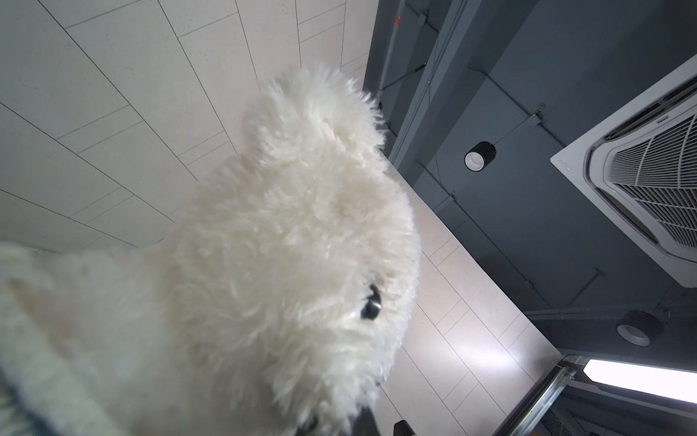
Does the surface at (590,181) fall at a range of less than 1.1m from the camera? Return a boolean. false
What margin of depth does the surface at (533,59) have over the surface at (595,52), in metres? 0.29m
The surface at (141,32) to the surface at (533,59), how far, in metres? 2.57m
The surface at (141,32): less than 0.2m from camera? Return a boolean. false
Estimate the distance between the camera and the surface at (602,91). Answer in metres. 1.68m
How far back from the lens is the surface at (346,125), in metres? 0.09m
